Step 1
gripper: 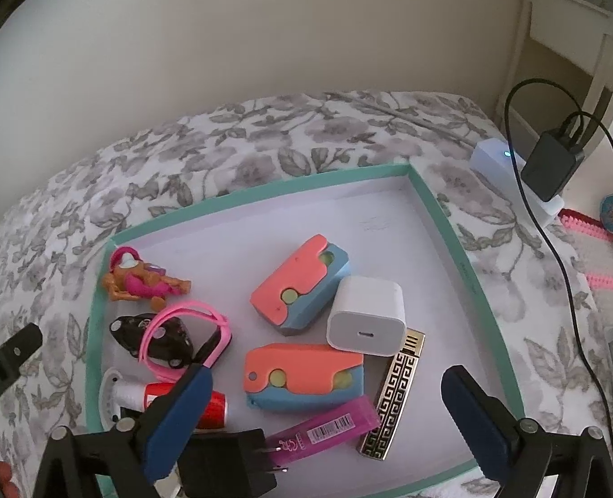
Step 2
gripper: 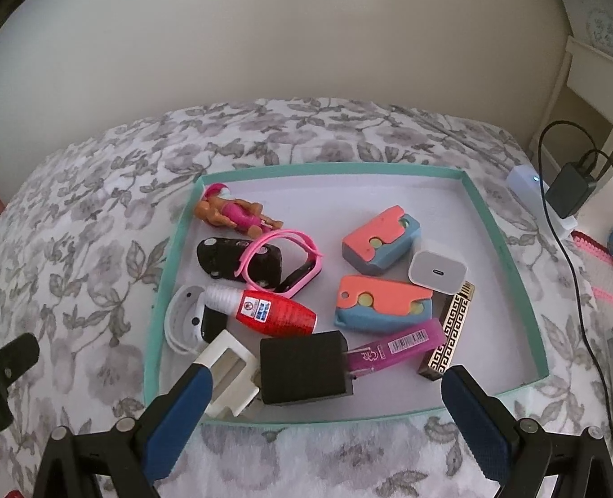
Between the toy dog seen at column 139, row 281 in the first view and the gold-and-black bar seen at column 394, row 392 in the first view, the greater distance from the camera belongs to the toy dog.
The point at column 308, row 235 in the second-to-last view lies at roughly 8.7 inches from the camera.
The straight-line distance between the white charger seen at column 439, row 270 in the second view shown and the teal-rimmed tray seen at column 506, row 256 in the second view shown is 3.4 inches.
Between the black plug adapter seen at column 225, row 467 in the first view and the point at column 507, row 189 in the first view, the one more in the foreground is the black plug adapter seen at column 225, row 467 in the first view.
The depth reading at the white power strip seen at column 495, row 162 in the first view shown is 9.1 inches.
